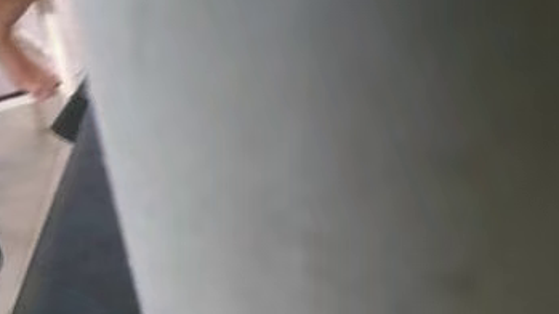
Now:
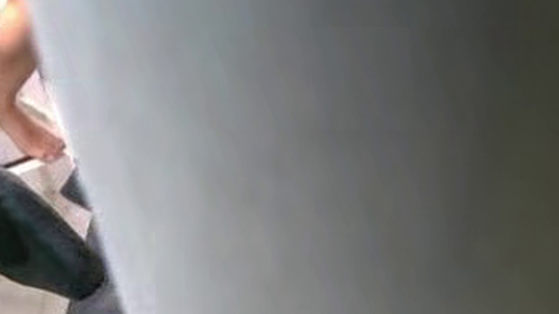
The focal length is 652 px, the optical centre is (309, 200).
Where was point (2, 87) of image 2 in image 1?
out of view
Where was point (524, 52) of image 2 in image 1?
out of view
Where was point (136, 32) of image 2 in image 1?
out of view
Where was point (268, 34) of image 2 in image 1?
out of view
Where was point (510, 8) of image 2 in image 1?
out of view
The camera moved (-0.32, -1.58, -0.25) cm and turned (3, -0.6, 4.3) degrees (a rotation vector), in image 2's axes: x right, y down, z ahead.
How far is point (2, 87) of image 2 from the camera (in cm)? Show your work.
In image 1: out of view, so can't triangulate
Estimated depth: about 104.3 cm
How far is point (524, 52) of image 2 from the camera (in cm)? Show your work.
In image 1: out of view, so can't triangulate
Estimated depth: about 4.0 cm
